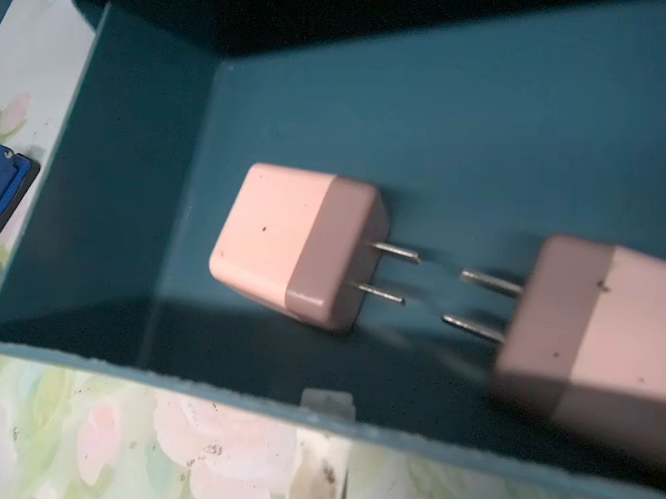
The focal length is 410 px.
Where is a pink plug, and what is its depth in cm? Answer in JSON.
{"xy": [302, 243], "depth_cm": 12.0}
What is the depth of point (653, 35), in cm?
12.0
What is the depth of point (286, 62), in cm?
16.5
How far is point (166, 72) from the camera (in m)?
0.151
